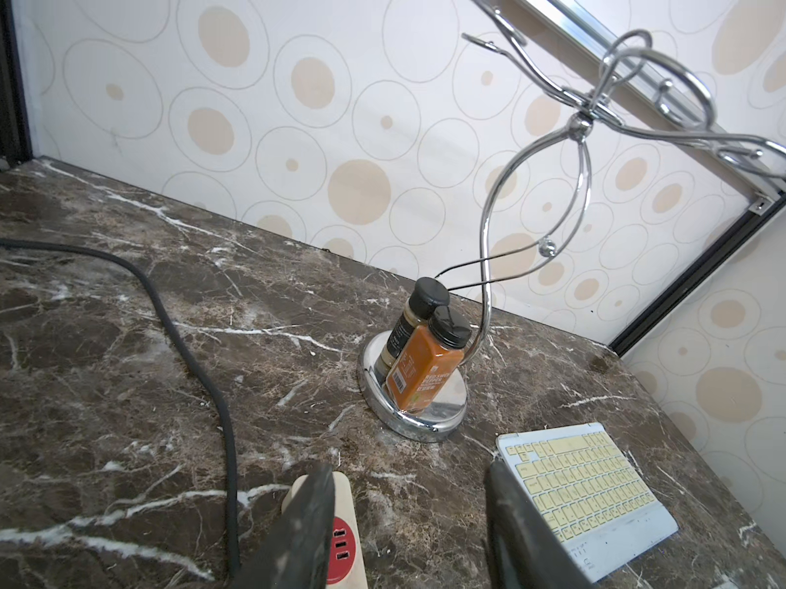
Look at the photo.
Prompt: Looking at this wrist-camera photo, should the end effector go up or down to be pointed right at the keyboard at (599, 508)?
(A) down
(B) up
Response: A

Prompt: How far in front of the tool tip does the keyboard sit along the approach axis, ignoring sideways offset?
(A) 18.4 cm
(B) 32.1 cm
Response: A

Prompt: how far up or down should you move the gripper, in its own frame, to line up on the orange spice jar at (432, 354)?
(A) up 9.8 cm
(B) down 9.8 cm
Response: B

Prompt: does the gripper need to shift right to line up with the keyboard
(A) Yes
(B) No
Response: A

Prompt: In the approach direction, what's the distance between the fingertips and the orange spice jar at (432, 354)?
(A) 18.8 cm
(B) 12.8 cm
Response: A

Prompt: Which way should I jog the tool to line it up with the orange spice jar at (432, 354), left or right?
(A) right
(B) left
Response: A

